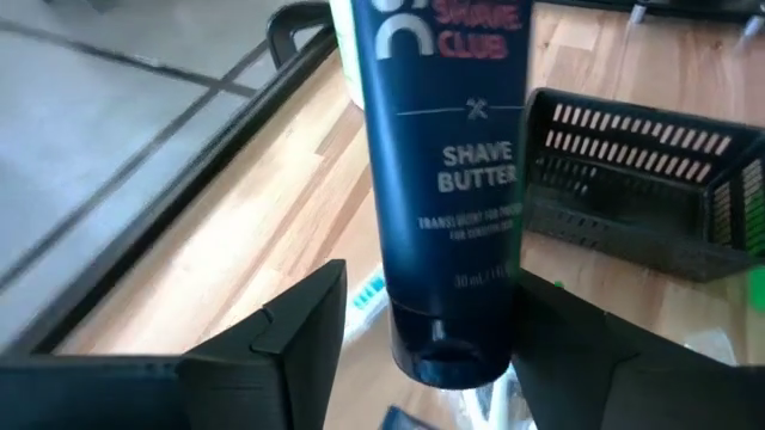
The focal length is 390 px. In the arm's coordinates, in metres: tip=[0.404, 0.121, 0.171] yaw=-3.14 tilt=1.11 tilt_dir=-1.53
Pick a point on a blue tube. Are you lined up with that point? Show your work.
Blue tube: pixel (442, 47)
Spot straight below the gripper: (420, 285)
Gap right in the picture ≈ 0.005 m
Gap up in the picture ≈ 0.000 m
Picture right, in the arm's axes = (cos(yaw), sin(yaw)) = (cos(-3.14), sin(-3.14)) = (-1.000, -0.002)
Picture up, in the arm's axes = (-sin(yaw), cos(yaw)) = (0.002, -1.000)
Move = gap right × picture right + gap up × picture up = 0.005 × (-1.000, -0.002) + 0.000 × (0.002, -1.000) = (-0.005, 0.000) m
Goal = tip + move = (0.404, 0.121) + (-0.005, 0.000) = (0.399, 0.121) m
Length of the move = √((-0.005)² + 0.000²) = 0.005 m
Lined up (within 0.02 m)? 0.005 < 0.02, so yes
